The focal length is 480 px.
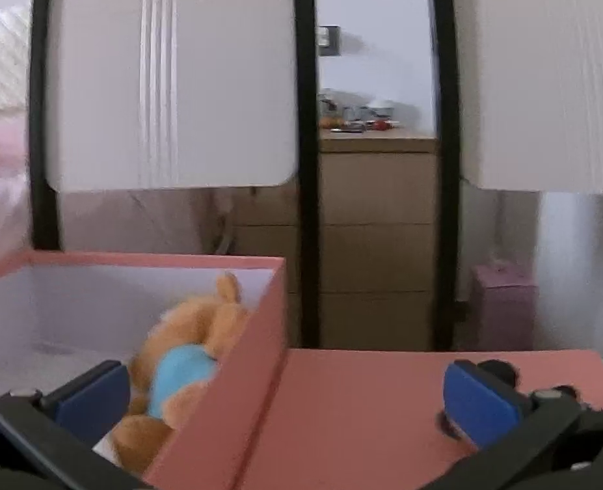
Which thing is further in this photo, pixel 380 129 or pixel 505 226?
pixel 505 226

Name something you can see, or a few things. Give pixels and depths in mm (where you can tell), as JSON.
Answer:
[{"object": "box", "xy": [228, 415], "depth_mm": 259}, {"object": "pink lid", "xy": [364, 403], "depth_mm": 363}, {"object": "wooden drawer chest", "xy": [375, 233], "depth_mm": 955}, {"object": "panda", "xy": [501, 369]}]

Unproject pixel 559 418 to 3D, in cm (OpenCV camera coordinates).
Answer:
(4.7, 3.1, 7.6)

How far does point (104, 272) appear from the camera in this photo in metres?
0.486

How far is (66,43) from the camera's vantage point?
0.480 m

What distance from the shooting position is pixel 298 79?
1.496 ft

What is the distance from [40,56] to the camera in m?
0.482

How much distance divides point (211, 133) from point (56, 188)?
7.82 inches

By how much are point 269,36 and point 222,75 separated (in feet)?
0.204

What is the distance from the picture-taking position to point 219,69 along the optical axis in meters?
0.467

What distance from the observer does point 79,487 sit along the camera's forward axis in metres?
0.058

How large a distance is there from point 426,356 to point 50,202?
448mm

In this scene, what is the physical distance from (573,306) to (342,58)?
0.864m

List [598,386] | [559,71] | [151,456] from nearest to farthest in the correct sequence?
[151,456] → [598,386] → [559,71]

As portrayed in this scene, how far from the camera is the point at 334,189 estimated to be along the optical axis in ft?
3.064

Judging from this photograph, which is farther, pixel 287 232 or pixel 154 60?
pixel 287 232

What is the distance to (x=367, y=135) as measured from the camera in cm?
99.4

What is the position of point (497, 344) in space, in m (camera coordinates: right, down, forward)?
(0.480, 0.241, 1.105)
